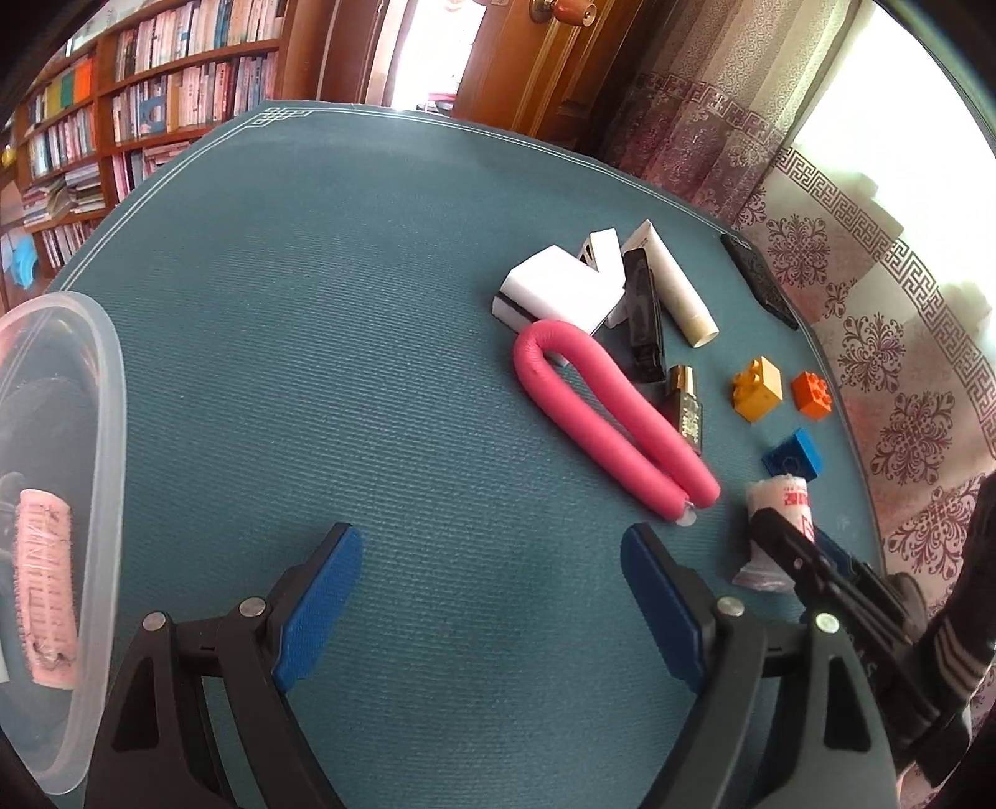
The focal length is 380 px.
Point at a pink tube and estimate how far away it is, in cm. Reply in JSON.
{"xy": [655, 436], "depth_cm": 15.0}
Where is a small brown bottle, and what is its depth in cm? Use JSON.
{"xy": [679, 406], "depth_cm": 16.9}
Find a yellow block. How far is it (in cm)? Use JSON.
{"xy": [759, 386], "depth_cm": 19.4}
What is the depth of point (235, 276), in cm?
15.4
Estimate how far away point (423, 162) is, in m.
0.265
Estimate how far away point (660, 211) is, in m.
0.366
